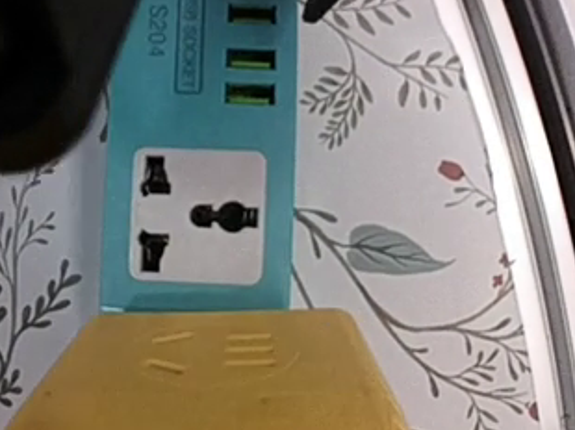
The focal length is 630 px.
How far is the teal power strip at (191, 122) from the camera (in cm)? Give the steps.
Real size ≈ 4.8 cm
Edges: (110, 119), (295, 126)
Apparent size = √((295 − 110)² + (126 − 119)²) = 185 px
Depth = focal length × real size ÷ apparent size = 630 × 4.8 ÷ 185 = 16.3 cm
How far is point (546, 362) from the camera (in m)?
0.192
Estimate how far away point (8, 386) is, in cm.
18.7
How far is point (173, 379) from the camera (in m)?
0.097
